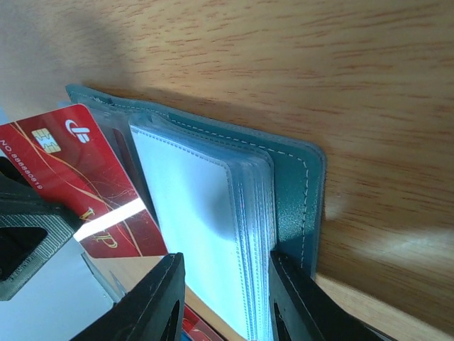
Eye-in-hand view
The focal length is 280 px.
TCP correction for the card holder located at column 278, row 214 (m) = right by 0.016 / up by 0.023
